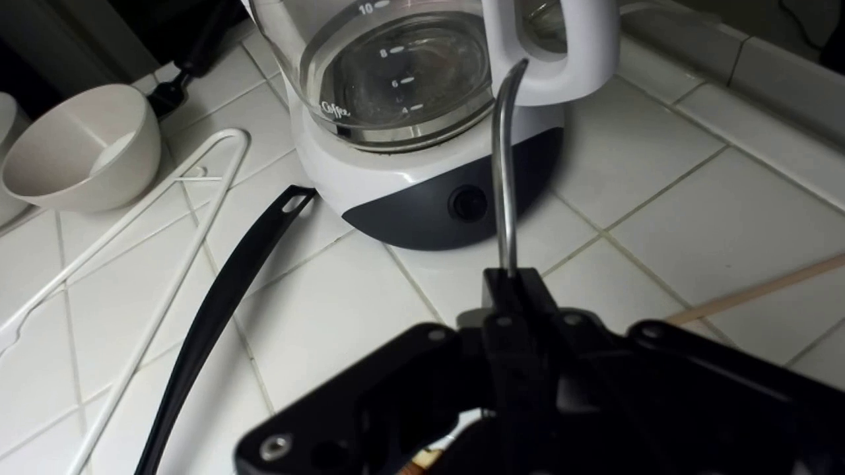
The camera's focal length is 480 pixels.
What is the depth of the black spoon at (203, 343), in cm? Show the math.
Physical size ≈ 19.6 cm
Endpoints: (142, 450), (295, 185)
Size in the image = sqrt((295 - 142)^2 + (450 - 185)^2) = 306 px
Distance = focal length * physical size / size in the image = 480 * 19.6 / 306 = 30.7 cm
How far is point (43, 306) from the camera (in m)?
0.377
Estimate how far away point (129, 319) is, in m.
0.348
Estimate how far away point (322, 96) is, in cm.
27.6
